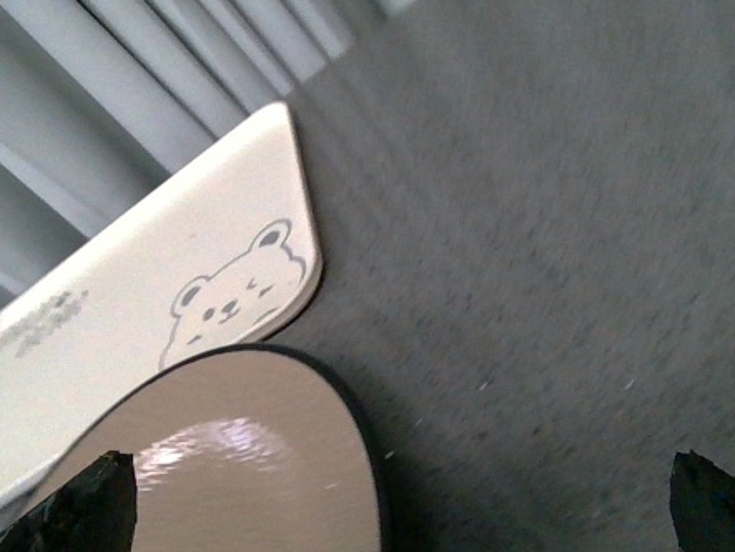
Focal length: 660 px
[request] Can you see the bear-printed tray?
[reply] Yep.
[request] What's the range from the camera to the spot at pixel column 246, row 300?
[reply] 15.6 inches.
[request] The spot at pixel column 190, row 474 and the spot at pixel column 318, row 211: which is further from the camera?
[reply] The spot at pixel column 318, row 211.
